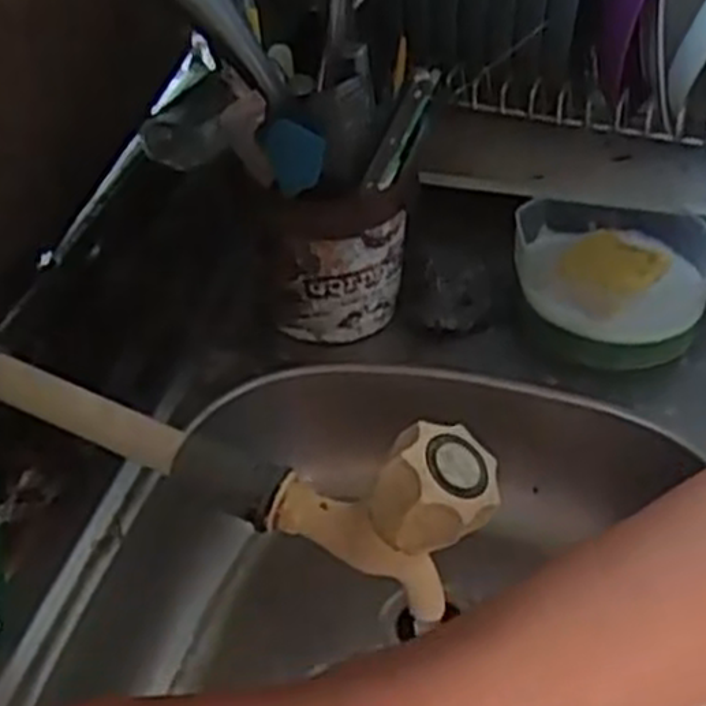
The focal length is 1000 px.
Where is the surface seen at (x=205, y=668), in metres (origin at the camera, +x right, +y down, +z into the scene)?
(-0.096, 0.205, 0.667)

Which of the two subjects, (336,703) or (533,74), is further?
(533,74)

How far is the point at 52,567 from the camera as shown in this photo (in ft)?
1.932

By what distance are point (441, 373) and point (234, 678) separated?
0.819 ft

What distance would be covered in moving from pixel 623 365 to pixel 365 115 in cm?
25.8

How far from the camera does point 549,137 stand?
888 mm

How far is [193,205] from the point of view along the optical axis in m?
0.798

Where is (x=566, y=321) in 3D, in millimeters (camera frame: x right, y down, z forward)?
(154, -23, 723)

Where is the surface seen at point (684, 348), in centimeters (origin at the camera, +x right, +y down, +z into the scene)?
(24.3, -0.3, 72.8)

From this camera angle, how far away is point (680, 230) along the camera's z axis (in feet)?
2.570

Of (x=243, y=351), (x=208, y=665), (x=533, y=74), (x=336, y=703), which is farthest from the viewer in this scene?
(x=533, y=74)

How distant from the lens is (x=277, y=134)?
615mm

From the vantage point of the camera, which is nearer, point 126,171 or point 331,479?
point 331,479

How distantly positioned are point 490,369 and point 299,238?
0.552 feet

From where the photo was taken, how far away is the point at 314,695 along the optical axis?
0.978 feet

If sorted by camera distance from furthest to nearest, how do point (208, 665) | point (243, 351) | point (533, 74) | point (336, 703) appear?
point (533, 74) → point (243, 351) → point (208, 665) → point (336, 703)

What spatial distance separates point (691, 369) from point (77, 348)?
1.450ft

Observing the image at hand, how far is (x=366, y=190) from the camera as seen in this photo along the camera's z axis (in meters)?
0.657

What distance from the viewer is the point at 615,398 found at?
712 millimetres

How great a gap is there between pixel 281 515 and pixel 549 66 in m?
0.547

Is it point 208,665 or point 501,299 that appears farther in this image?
point 501,299

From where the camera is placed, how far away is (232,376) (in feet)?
2.359

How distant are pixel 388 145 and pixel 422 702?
0.406 m
